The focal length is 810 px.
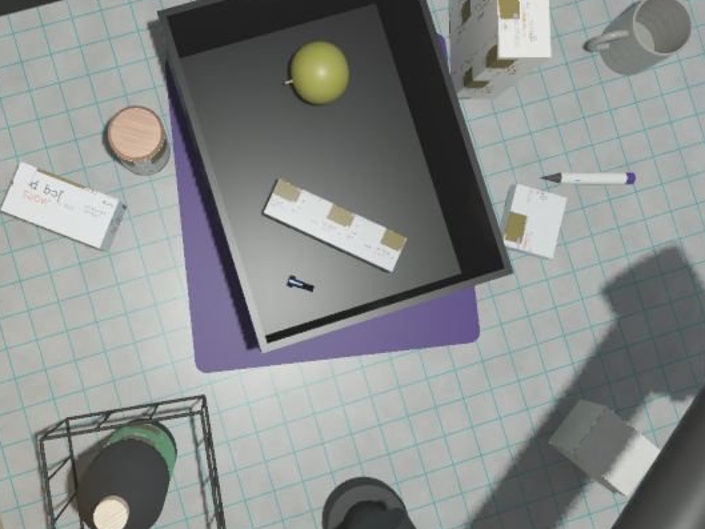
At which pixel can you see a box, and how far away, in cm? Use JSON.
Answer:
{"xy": [604, 447], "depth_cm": 104.9}

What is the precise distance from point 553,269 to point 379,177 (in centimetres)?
26.9

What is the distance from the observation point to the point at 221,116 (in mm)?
1062

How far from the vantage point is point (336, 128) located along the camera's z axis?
1.086m

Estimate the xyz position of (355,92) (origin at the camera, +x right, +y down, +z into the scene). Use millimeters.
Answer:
(3, -231, 1093)

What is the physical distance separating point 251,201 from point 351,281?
170 millimetres

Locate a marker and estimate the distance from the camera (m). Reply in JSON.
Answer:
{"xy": [592, 177], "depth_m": 1.128}

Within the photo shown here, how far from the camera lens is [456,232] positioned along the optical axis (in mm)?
1071

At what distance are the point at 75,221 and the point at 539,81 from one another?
0.649m

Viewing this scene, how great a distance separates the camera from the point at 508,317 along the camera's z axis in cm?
111.7

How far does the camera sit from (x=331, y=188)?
1.082 meters

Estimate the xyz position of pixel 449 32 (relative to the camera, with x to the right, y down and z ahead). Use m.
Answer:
(0.132, -0.317, 1.118)

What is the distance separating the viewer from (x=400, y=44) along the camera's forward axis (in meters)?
1.054

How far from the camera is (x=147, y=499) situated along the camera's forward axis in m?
0.778

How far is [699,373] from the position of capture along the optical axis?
1157 mm

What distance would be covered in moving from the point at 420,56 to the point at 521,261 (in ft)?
1.037

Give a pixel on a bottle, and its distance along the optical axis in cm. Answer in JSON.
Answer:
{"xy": [128, 481], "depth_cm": 76.8}
